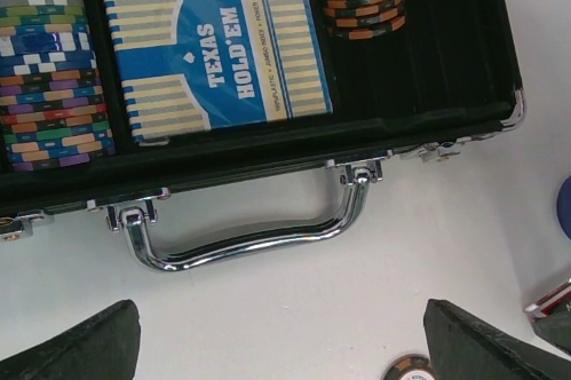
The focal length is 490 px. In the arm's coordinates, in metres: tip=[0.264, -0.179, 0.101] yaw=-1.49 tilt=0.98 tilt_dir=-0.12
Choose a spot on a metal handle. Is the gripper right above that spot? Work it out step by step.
Metal handle: at (272, 239)
Where the gripper would land: (229, 303)
Error right in the picture ≈ 0.020 m
Error up in the picture ≈ 0.031 m
Picture right, in the arm's axes = (cos(yaw), sin(yaw)) = (cos(-1.49), sin(-1.49)) = (0.081, -0.997)
Picture up, in the arm's axes = (-sin(yaw), cos(yaw)) = (0.997, 0.081)
Move = error right × picture right + error up × picture up = 0.020 × (0.081, -0.997) + 0.031 × (0.997, 0.081) = (0.033, -0.017) m
Goal = tip + move = (0.264, -0.179) + (0.033, -0.017) = (0.297, -0.196) m
Length of the move = √(0.033² + (-0.017)²) = 0.037 m
Lined up (within 0.02 m)? 0.037 ≥ 0.02, so no
